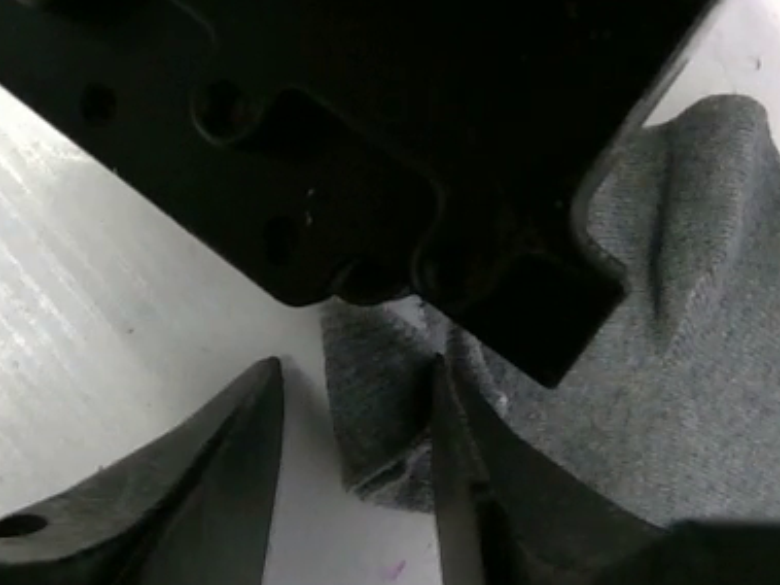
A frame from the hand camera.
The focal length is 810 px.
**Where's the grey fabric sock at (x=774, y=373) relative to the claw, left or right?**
right

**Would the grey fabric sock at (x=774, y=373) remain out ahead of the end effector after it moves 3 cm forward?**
no

